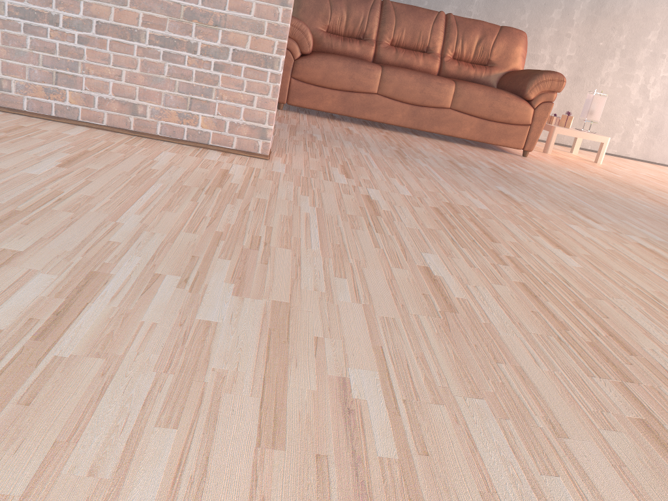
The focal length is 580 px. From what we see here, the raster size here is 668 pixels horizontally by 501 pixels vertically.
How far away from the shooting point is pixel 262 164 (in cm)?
233

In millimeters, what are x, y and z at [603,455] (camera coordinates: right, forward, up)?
(403, 864, -306)

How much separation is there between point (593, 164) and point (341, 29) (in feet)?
8.07

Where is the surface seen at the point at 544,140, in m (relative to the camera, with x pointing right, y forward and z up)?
(2.25, 6.20, 1.18)

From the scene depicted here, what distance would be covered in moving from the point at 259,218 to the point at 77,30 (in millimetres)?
1234

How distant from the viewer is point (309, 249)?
4.85 feet

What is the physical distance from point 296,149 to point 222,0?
2.60 feet

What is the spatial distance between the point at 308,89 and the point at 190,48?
1992 millimetres

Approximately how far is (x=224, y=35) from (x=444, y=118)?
2417mm

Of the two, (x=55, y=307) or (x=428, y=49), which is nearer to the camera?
(x=55, y=307)

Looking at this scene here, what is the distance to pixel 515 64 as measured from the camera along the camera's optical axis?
4.90 m

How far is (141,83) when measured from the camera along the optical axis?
231cm

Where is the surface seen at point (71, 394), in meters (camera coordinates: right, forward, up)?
(-0.34, 0.76, -0.19)

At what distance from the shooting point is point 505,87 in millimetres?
4704

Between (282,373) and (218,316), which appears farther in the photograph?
(218,316)

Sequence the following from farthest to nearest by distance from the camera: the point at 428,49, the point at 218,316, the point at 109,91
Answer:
1. the point at 428,49
2. the point at 109,91
3. the point at 218,316

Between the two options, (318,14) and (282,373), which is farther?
(318,14)

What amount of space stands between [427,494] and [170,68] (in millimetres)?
2038

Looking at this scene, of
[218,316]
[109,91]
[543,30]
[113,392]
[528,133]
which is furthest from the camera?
[543,30]

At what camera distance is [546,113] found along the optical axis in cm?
436

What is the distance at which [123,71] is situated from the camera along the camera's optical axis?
7.52ft

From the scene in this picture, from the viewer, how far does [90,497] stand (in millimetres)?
607

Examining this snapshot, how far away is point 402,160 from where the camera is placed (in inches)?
123
